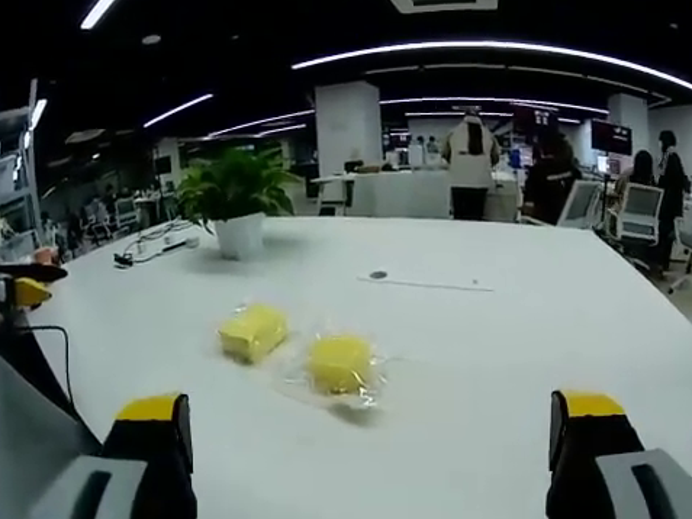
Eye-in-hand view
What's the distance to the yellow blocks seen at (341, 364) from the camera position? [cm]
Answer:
That's 34.1 cm.
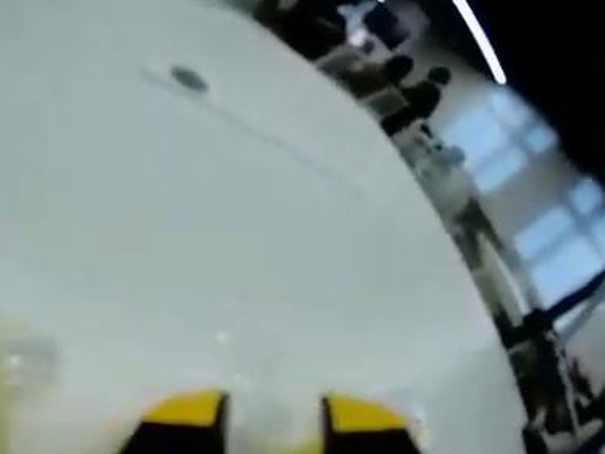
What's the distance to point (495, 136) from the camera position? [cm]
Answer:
That's 386.7 cm.
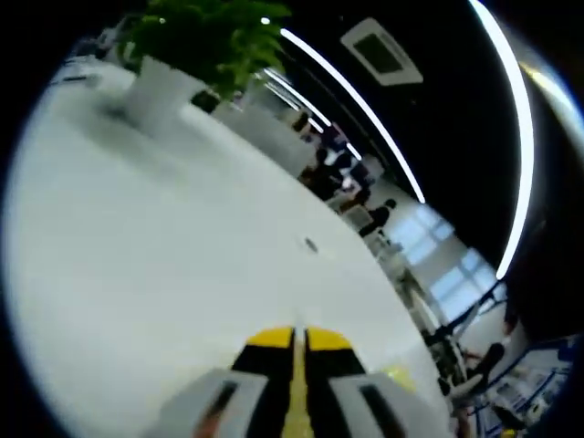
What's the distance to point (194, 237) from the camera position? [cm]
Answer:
That's 18.2 cm.
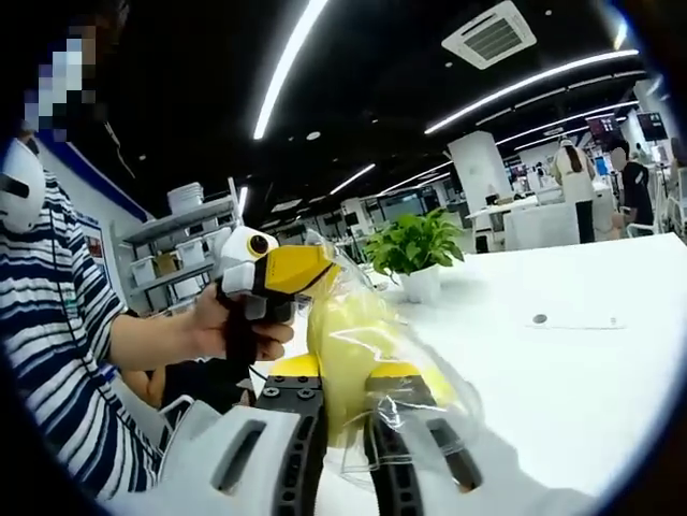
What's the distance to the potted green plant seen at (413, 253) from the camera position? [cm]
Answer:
That's 68.8 cm.
